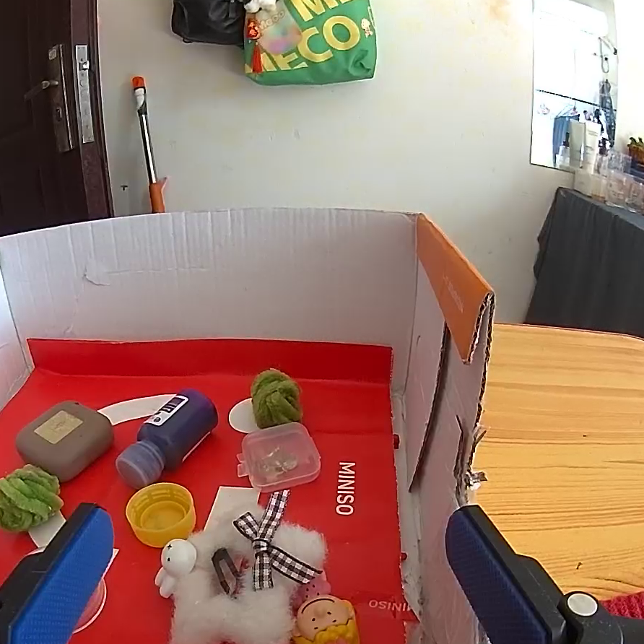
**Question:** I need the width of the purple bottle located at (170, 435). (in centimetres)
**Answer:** Somewhere near 2.7 centimetres.

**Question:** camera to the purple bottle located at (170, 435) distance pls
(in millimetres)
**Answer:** I'd say 209 millimetres.

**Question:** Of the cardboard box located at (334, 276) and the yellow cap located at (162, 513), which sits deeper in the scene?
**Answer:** The more distant is the cardboard box.

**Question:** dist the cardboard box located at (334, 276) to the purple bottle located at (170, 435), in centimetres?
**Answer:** It's about 12.2 centimetres.

